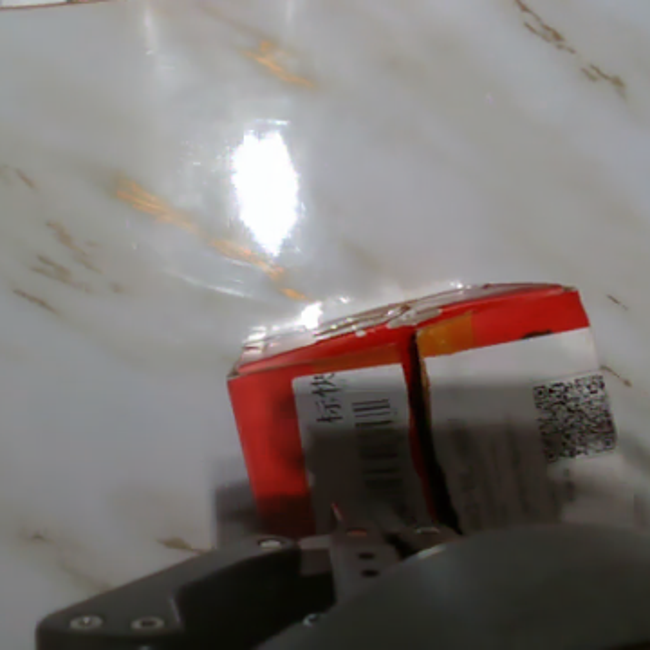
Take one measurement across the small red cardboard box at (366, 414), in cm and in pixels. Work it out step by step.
Physical size ≈ 12.3 cm
Edge pixels: (237, 422), (606, 401)
Apparent size = √((606 - 237)² + (422 - 401)²) = 370 px
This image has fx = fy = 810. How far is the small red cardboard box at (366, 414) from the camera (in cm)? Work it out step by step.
Depth = focal length × physical size / apparent size = 810 × 12.3 / 370 = 26.9 cm
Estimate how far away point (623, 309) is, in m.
0.411
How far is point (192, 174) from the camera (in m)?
0.419
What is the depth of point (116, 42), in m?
0.417
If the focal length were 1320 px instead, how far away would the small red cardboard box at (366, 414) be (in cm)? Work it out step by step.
Depth = focal length × physical size / apparent size = 1320 × 12.3 / 370 = 43.9 cm
